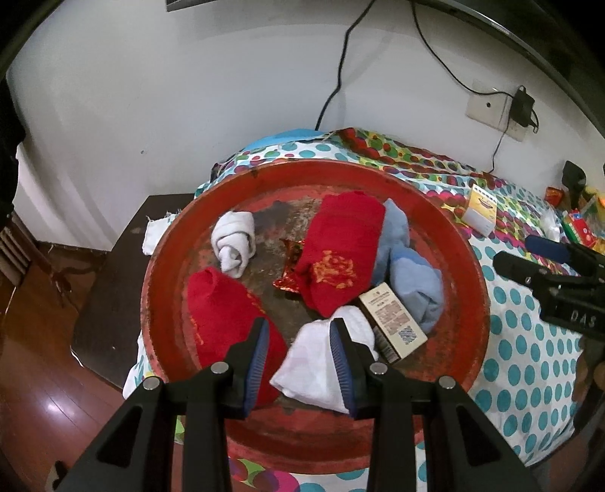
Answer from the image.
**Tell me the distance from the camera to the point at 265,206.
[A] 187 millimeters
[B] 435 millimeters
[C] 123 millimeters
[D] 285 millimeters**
D

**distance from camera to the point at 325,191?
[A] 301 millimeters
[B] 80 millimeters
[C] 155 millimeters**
A

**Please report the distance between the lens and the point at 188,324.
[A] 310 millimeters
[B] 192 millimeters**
B

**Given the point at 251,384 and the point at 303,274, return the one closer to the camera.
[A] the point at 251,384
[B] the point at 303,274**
A

